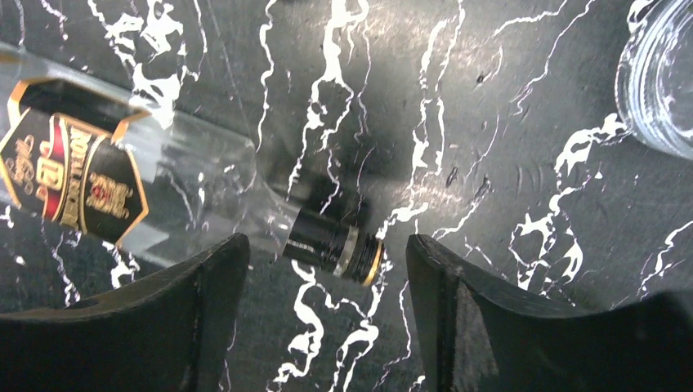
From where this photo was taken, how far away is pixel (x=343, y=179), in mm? 220
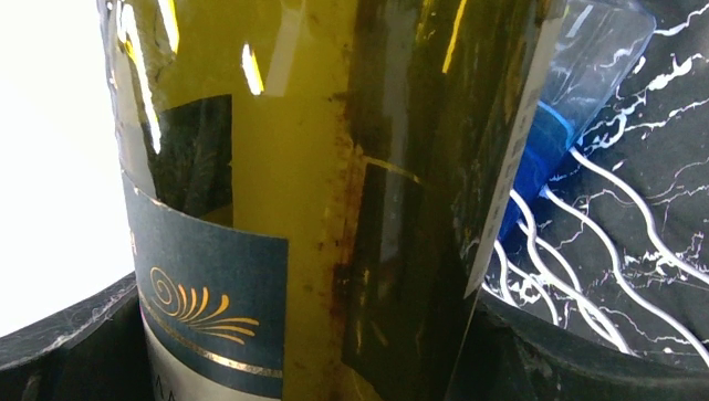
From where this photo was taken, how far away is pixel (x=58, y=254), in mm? 521
